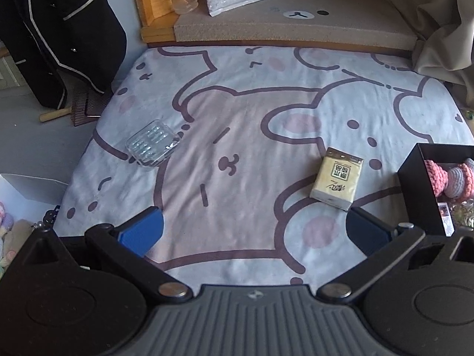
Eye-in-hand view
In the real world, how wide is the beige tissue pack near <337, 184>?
5.5 centimeters

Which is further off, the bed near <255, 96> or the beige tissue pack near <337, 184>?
the bed

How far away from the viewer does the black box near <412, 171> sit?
33.8 centimeters

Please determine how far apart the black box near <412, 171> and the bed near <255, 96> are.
28.7 centimeters

